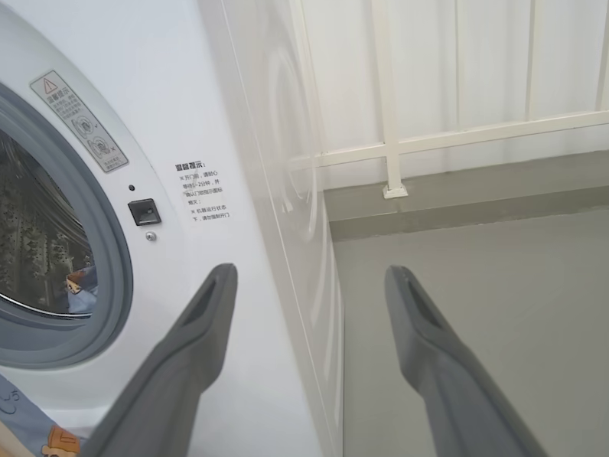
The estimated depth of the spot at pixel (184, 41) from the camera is 23.2 centimetres.
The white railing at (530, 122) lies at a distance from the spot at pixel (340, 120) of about 54.3 centimetres.
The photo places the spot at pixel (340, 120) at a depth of 114.8 centimetres.
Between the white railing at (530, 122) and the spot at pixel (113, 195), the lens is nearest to the spot at pixel (113, 195).
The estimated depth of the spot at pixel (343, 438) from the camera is 56.8 centimetres.
